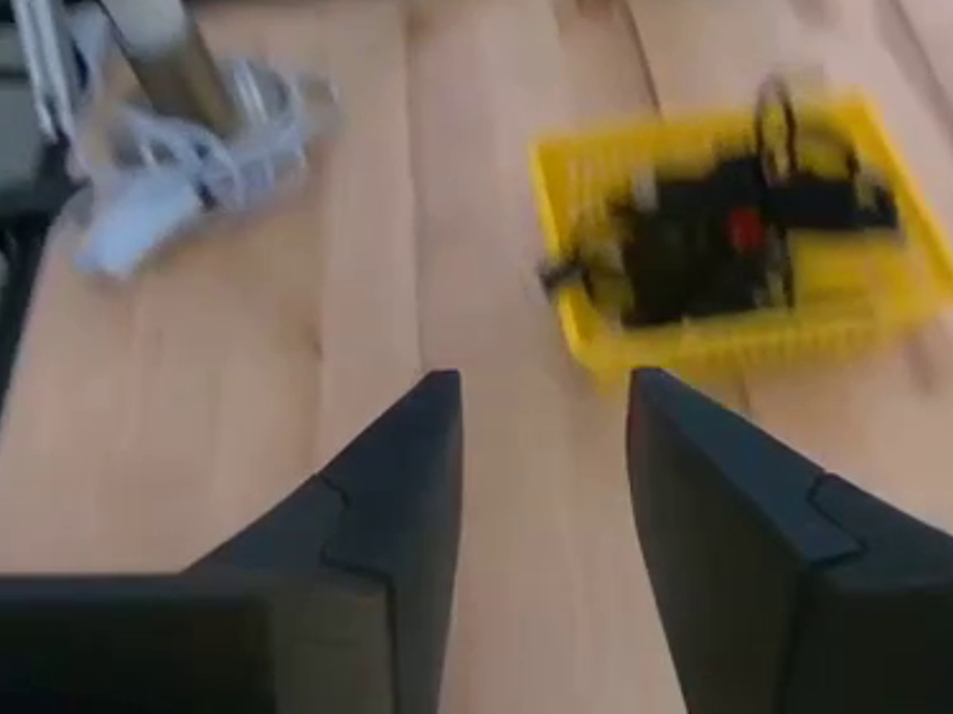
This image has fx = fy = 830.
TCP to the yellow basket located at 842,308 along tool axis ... 18.4 centimeters.
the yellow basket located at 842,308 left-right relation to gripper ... Right.
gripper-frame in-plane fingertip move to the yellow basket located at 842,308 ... Right by 12.7 centimeters / down by 6.8 centimeters.
